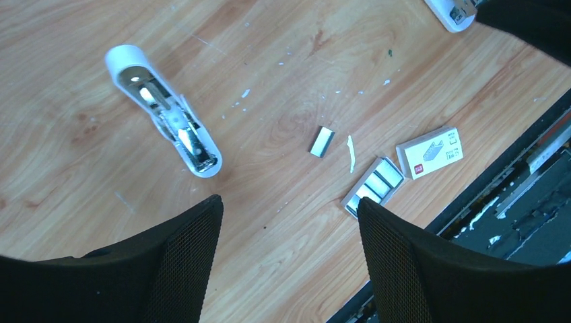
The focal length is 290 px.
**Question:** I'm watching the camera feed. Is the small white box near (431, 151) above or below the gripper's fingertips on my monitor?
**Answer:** above

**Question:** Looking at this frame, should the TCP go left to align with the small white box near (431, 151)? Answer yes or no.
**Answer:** no

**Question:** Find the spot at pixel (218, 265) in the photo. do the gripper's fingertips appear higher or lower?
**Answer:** higher

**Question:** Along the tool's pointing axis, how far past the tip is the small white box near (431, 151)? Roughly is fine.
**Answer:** ~10 centimetres

